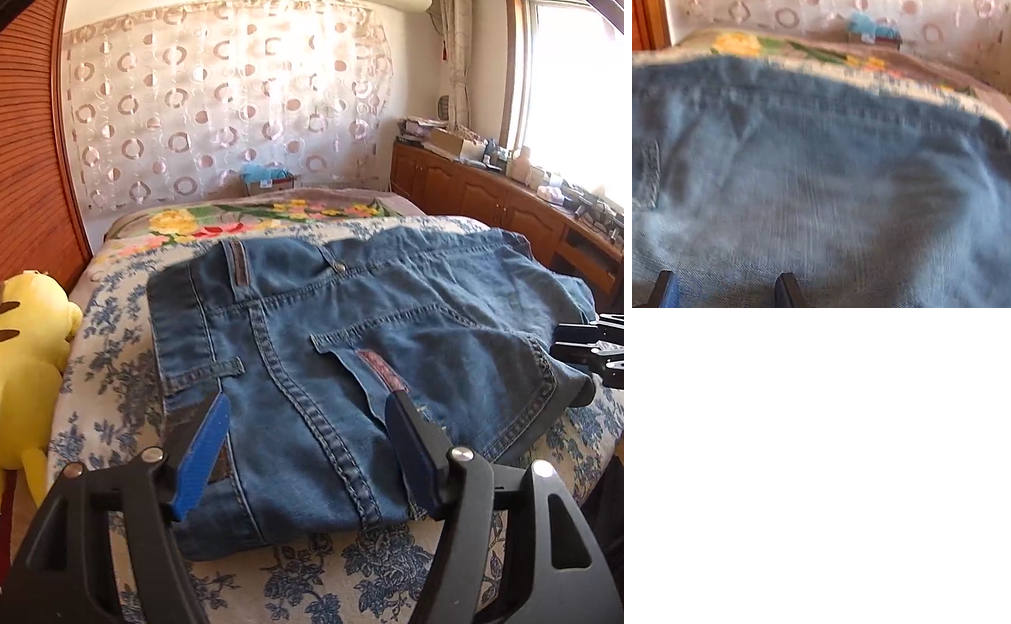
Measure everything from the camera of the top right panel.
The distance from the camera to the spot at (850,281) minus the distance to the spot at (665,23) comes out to -188.0 centimeters.
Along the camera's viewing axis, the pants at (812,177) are 19.7 centimeters out.
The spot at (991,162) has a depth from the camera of 23.2 centimeters.
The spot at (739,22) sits 200.4 centimeters from the camera.
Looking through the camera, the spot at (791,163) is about 20.5 centimeters away.
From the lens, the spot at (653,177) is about 17.3 centimeters away.
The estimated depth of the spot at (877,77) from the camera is 38.6 centimeters.
